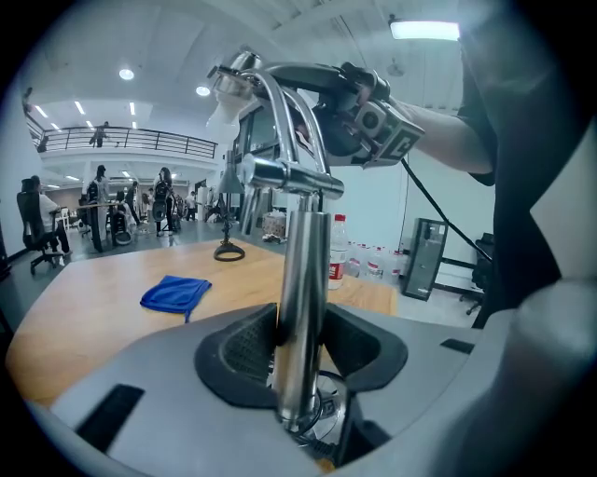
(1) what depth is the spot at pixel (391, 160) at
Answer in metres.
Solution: 0.144
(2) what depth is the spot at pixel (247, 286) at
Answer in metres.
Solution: 0.392
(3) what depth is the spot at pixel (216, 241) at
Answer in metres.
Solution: 0.819
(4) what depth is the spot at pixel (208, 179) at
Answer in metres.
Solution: 5.090
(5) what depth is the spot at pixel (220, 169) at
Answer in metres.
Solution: 4.814
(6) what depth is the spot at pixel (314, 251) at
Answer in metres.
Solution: 0.087
